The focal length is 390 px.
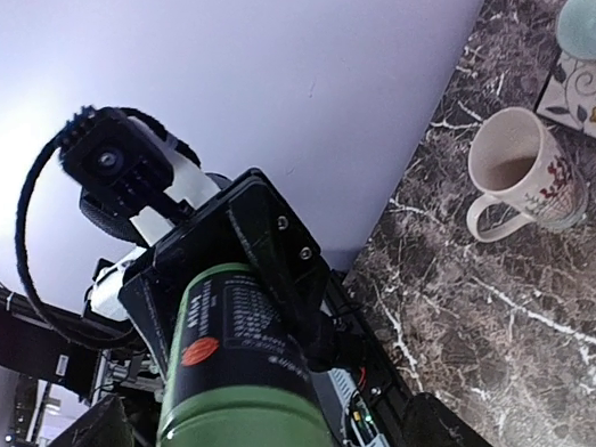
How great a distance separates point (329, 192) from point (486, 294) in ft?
1.191

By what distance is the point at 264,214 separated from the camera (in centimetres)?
17.1

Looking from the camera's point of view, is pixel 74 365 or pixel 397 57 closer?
pixel 397 57

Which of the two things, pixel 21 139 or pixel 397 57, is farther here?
pixel 397 57

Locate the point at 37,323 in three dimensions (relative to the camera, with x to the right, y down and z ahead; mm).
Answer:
(-604, 237, 748)

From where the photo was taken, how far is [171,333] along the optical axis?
16.2 cm

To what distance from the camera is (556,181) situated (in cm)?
32.1

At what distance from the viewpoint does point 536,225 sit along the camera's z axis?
1.390 ft

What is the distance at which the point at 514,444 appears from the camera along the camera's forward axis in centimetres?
34.3

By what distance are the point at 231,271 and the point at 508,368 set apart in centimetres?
38.9

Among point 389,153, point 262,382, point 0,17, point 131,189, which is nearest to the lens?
point 262,382

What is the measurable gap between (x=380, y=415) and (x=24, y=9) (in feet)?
2.831

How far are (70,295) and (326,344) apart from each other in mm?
509

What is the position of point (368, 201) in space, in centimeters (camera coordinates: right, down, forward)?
(14.0, -4.4, 76.5)

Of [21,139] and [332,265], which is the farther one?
[332,265]

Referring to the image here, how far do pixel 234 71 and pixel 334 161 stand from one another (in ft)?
0.800

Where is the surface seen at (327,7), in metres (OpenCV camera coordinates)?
(0.056, -0.368, 0.599)

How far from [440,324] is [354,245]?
1.026ft

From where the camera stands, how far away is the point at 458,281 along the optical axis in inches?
20.13

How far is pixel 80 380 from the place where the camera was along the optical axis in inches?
32.03

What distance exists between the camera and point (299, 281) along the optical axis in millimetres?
189

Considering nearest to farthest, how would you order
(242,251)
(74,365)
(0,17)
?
1. (242,251)
2. (0,17)
3. (74,365)

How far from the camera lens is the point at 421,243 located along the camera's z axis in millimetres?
607
